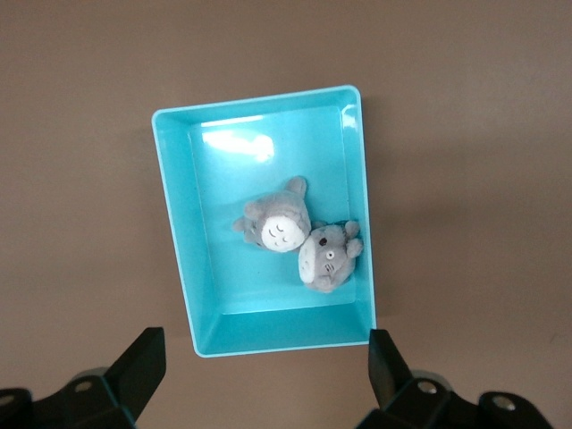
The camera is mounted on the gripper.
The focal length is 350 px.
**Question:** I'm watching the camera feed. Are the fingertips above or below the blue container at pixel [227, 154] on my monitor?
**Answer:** below

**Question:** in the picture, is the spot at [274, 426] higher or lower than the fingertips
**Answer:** lower

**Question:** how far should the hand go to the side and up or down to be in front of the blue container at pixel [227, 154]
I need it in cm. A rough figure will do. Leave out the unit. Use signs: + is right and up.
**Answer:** (-8, 13)

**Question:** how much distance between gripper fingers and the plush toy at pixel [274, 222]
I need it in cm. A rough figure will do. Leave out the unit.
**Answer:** 28

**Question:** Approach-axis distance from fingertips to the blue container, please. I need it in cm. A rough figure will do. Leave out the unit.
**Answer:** 35

